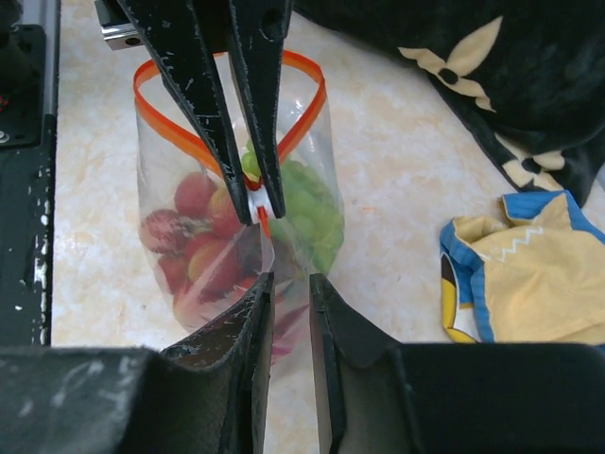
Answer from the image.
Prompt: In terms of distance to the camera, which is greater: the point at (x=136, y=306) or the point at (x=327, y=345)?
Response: point at (x=136, y=306)

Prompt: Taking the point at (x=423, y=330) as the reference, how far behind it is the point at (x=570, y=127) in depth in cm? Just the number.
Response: 6.2

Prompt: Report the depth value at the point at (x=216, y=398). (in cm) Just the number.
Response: 5.3

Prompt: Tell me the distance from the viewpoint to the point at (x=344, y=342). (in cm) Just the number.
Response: 8.2

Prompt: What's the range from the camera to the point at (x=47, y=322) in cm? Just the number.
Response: 35.4

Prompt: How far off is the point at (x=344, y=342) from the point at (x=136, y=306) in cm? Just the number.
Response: 34.2

